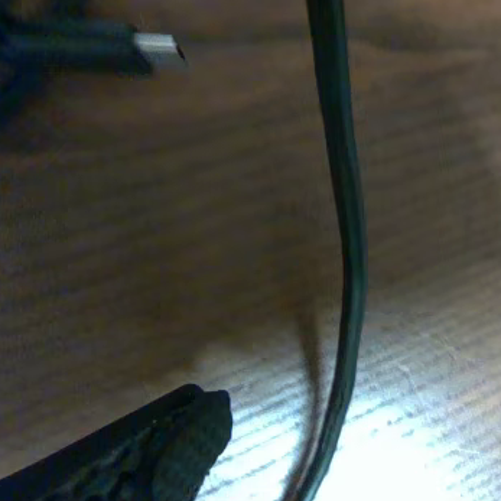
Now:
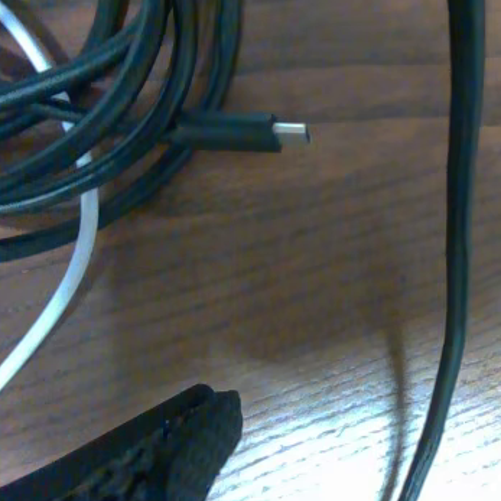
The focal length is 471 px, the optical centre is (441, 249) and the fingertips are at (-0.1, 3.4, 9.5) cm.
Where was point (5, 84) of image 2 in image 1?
out of view
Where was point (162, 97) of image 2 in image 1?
out of view
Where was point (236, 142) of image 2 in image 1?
[89, 60]
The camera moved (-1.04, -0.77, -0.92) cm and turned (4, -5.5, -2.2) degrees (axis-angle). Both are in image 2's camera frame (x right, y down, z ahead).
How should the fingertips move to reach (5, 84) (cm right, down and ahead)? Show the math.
Same point in image 1: out of view, so can't triangulate
Depth by eye ≈ 10.4 cm
Right of the camera ≈ -9.8 cm
Down from the camera ≈ -3.7 cm
Offset = (right, down, depth) - fingertips = (-9.8, -3.7, 10.4) - (-0.1, 3.4, 9.5) = (-9.7, -7.1, 0.9) cm
Is that point where the fingertips would close? no
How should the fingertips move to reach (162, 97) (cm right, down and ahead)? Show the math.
Same point in image 1: out of view, so can't triangulate
Depth by eye ≈ 10.5 cm
Right of the camera = (x - centre x) * depth / focal length = (162 - 441) * 10.5 / 471 = -6.2 cm
Down from the camera = (y - centre y) * depth / focal length = (97 - 249) * 10.5 / 471 = -3.4 cm
Offset = (right, down, depth) - fingertips = (-6.2, -3.4, 10.5) - (-0.1, 3.4, 9.5) = (-6.1, -6.8, 1.0) cm
Is that point where the fingertips would close? no
